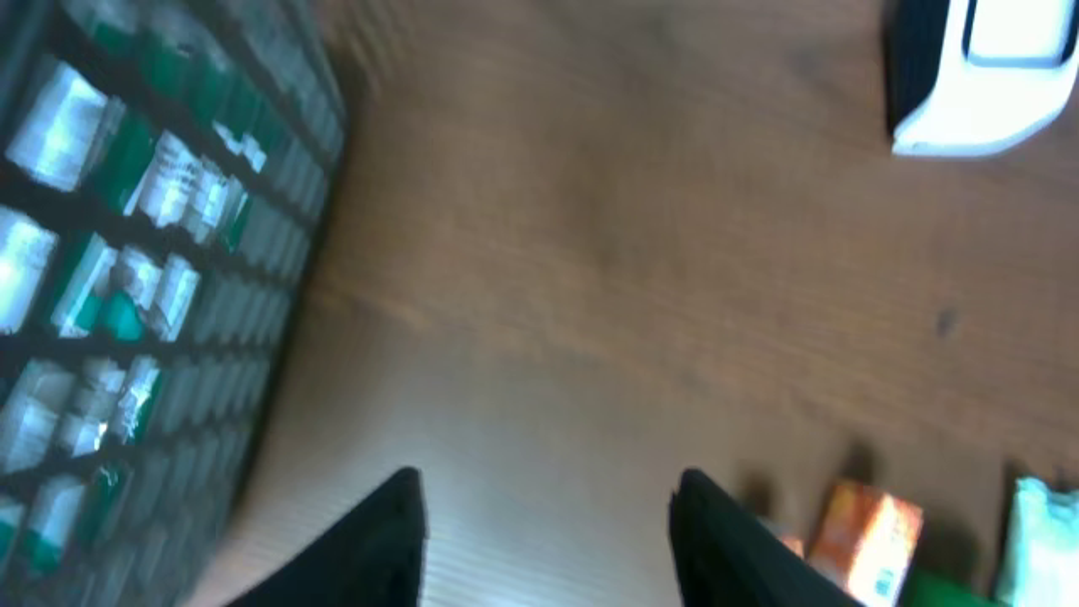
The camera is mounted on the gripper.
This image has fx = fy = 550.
Prompt: Please tell me how long the green-lidded jar at column 91, row 258 is.
A. 0.9 cm
B. 1.6 cm
C. 2.9 cm
D. 0.5 cm
Response: C.

Prompt: Depth reading at the green-lidded jar at column 91, row 258?
A. 2.8 cm
B. 14.7 cm
C. 4.9 cm
D. 8.5 cm
Response: B.

